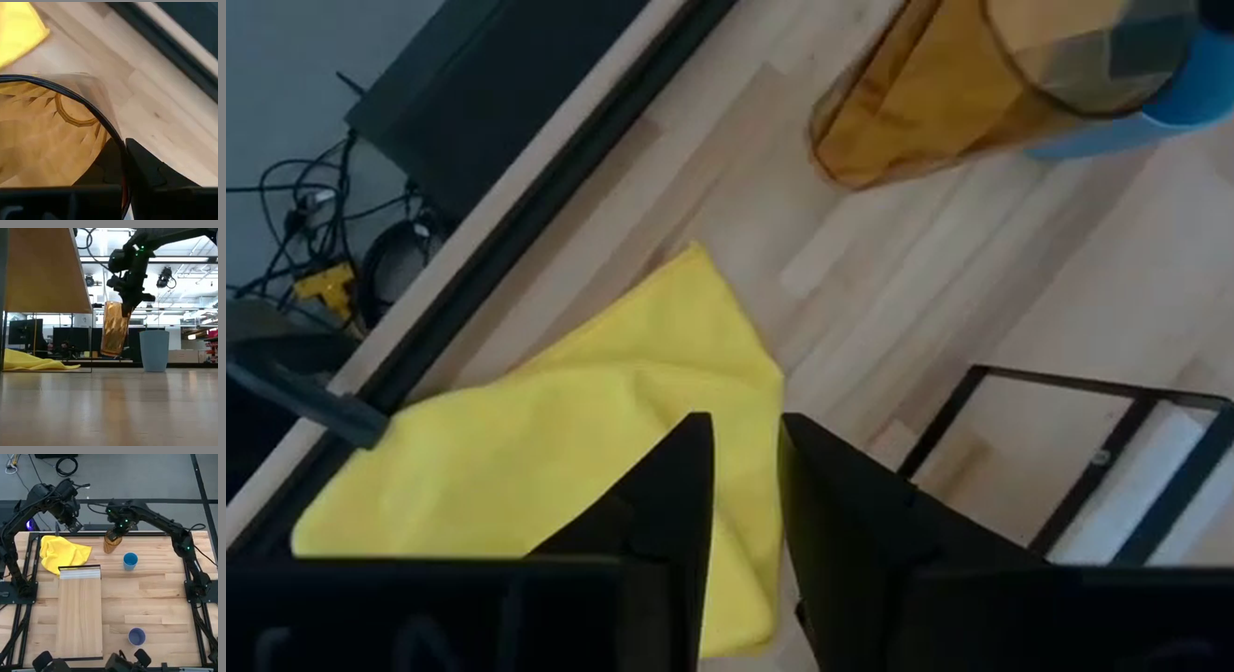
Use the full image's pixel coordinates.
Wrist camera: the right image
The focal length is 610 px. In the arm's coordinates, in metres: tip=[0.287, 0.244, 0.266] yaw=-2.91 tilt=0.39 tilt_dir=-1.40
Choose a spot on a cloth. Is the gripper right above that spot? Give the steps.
Cloth: pixel (565, 466)
Going straight down, the gripper lands at: (707, 390)
Offset right in the image ≈ -0.088 m
Offset up in the image ≈ -0.046 m
Image right, in the arm's axes = (cos(yaw), sin(yaw)) = (cos(-2.91), sin(-2.91)) = (-0.973, -0.230)
Image up, in the arm's axes = (-sin(yaw), cos(yaw)) = (0.230, -0.973)
Move = offset right × image right + offset up × image up = -0.088 × (-0.973, -0.230) + (-0.046) × (0.230, -0.973) = (0.075, 0.065) m
Target = tip + move = (0.287, 0.244) + (0.075, 0.065) = (0.362, 0.309) m
Length of the move = √(0.075² + 0.065²) = 0.099 m
Lined up (within 0.02 m)? 0.099 ≥ 0.02, so no
